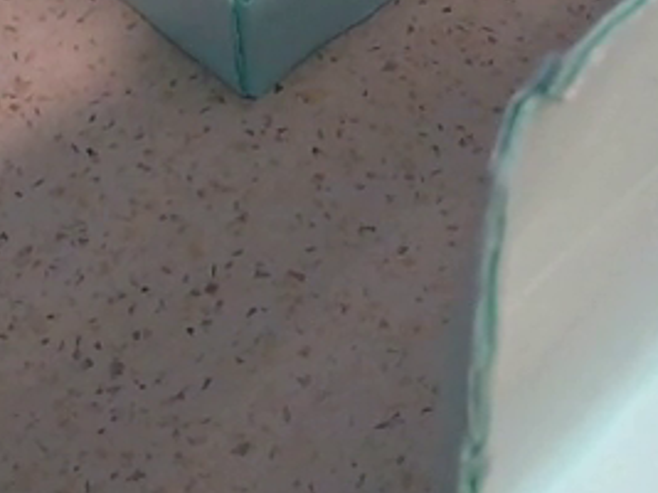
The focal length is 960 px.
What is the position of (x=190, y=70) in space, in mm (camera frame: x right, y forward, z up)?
(-37, 269, 48)

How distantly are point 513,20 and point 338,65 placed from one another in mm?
55

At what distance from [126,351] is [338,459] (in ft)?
0.184

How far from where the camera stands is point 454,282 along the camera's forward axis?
0.795ft

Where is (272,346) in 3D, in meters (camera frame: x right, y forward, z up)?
(-0.013, 0.234, -0.024)

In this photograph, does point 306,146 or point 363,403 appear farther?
point 306,146

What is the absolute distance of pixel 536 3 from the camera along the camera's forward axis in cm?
28.5

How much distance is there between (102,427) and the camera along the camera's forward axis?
0.735 ft

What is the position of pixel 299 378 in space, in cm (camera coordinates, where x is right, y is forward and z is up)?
(-0.7, 23.0, -3.1)

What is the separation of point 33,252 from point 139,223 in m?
0.026

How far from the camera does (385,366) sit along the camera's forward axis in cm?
23.2

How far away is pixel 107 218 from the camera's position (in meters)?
0.248

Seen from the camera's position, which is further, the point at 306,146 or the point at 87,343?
the point at 306,146

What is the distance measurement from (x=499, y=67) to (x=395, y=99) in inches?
1.29

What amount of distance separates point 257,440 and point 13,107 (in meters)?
0.111

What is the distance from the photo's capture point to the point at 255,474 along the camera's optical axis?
220 mm

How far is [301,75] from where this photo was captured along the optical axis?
0.884 feet

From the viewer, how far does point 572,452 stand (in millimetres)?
218

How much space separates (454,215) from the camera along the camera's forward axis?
0.823 feet

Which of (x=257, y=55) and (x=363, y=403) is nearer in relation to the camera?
(x=363, y=403)

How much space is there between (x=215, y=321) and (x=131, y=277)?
2.4 cm
